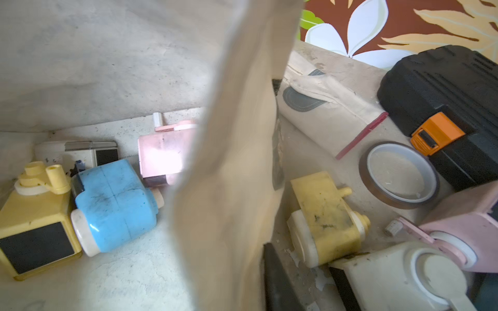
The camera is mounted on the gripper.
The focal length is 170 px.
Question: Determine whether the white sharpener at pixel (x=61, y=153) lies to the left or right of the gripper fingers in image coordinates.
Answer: left

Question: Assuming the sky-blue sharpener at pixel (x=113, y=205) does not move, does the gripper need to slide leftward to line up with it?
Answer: yes

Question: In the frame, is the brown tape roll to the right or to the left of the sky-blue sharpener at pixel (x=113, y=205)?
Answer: right

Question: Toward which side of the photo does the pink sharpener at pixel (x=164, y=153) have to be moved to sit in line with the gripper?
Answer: right

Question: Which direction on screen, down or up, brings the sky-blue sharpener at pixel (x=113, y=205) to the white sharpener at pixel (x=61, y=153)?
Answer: up

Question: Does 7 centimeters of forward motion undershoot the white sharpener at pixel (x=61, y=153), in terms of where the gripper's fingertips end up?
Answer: yes

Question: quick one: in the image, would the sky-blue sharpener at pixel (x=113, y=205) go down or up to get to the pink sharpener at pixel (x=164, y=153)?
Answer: up

